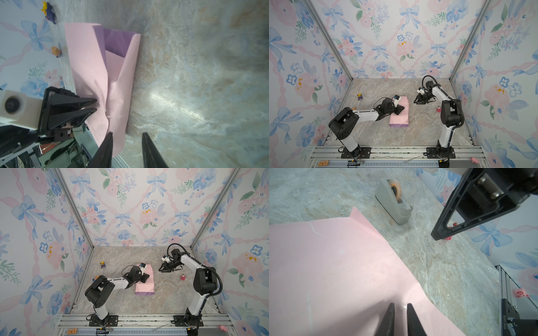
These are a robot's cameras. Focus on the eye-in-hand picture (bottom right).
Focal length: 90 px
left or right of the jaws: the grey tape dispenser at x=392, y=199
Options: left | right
left

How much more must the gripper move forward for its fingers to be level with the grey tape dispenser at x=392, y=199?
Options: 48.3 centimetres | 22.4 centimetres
22.4 centimetres

